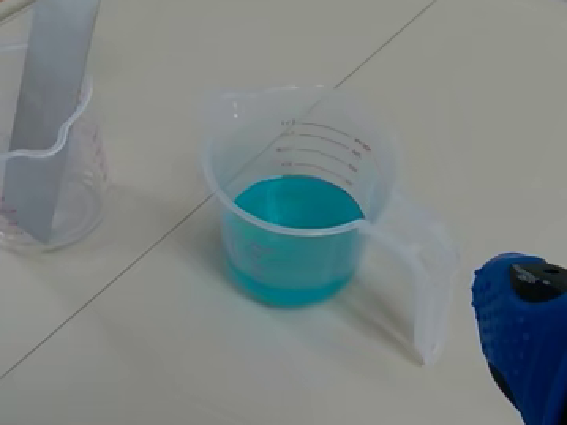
Q1. Point 531,343 or point 266,8, farther from camera?
A1. Point 266,8

Q2. Which object has the greater depth, point 438,24 or point 48,120?
A2. Point 438,24

Q3. Seen from the camera, which is farther off, point 493,198 or point 0,381?
A3. Point 493,198

Q4. How far does point 277,210 lie from the point of view of this shot?
A4. 35.4 cm

Q5. distance from point 0,381 to point 48,120?
A5. 14.1 cm

